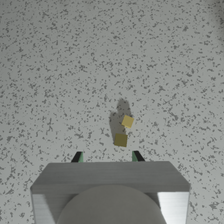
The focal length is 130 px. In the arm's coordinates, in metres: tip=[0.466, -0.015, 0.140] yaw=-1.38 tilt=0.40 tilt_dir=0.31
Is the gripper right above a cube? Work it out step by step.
Cube: pixel (120, 140)
Spot straight below the gripper: (110, 146)
Gap right in the image ~ 0.031 m
Gap up in the image ~ 0.018 m
Image right, in the arm's axes = (cos(yaw), sin(yaw)) = (cos(-1.38), sin(-1.38)) = (0.190, -0.982)
Image up, in the arm's axes = (-sin(yaw), cos(yaw)) = (0.982, 0.190)
Move = gap right * image right + gap up * image up = 0.031 * (0.190, -0.982) + 0.018 * (0.982, 0.190) = (0.024, -0.027) m
Goal = tip + move = (0.466, -0.015) + (0.024, -0.027) = (0.490, -0.042) m
Length of the move = sqrt(0.024**2 + (-0.027)**2) = 0.036 m
Lined up (within 0.02 m)? 0.036 >= 0.02, so no
